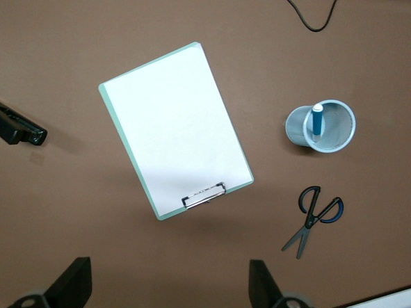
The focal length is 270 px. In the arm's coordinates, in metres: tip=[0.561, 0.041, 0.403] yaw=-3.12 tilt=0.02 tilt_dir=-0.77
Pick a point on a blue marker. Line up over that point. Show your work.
Blue marker: pixel (316, 119)
Where the gripper would land: (186, 177)
Offset right in the image ≈ 0.229 m
Offset up in the image ≈ 0.109 m
Image right, in the arm's axes = (cos(yaw), sin(yaw)) = (cos(-3.12), sin(-3.12)) = (-1.000, -0.022)
Image up, in the arm's axes = (-sin(yaw), cos(yaw)) = (0.022, -1.000)
Move = offset right × image right + offset up × image up = 0.229 × (-1.000, -0.022) + 0.109 × (0.022, -1.000) = (-0.227, -0.114) m
Target = tip + move = (0.561, 0.041) + (-0.227, -0.114) = (0.334, -0.073) m
Length of the move = √((-0.227)² + (-0.114)²) = 0.254 m
Lined up already (within 0.02 m)? 0.254 ≥ 0.02, so no
